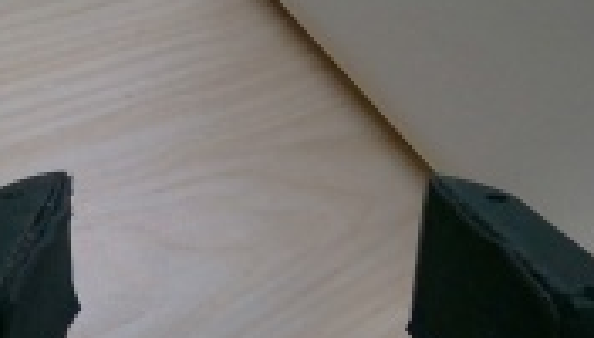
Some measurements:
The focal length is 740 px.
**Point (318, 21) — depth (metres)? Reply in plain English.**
From the look of it, point (318, 21) is 0.222 m from the camera.

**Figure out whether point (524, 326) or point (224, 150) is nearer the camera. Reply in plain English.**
Of point (524, 326) and point (224, 150), the one nearer the lens is point (524, 326).

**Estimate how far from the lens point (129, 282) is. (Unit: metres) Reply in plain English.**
Point (129, 282) appears at a camera distance of 0.174 m.

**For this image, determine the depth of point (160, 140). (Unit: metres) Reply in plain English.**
From the viewpoint of this photo, point (160, 140) is 0.202 m away.

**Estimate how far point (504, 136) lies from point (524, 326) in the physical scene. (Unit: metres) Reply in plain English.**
The 3D distance between point (524, 326) and point (504, 136) comes to 0.104 m.

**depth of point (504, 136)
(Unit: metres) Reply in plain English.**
From the lens, point (504, 136) is about 0.182 m away.

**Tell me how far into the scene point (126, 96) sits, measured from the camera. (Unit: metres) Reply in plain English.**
From the lens, point (126, 96) is about 0.209 m away.

